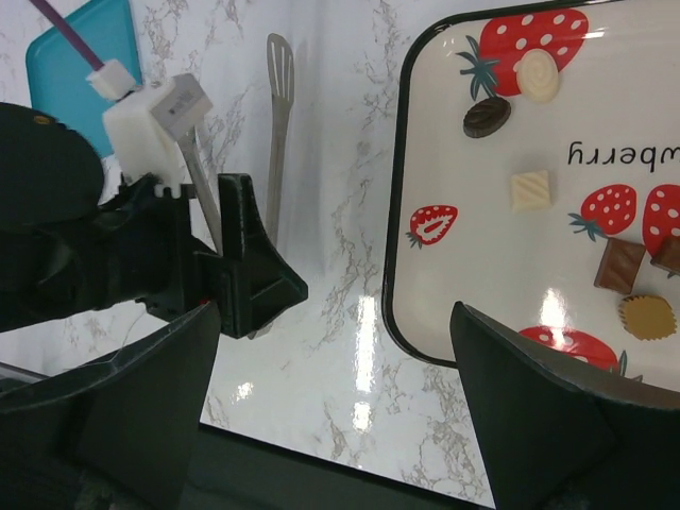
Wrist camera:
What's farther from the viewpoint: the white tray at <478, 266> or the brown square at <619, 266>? white tray
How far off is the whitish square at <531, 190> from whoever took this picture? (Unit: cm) 29.2
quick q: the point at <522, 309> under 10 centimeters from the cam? no
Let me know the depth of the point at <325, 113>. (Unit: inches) 14.8
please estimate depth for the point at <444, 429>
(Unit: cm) 33.3
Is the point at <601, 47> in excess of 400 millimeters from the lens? no
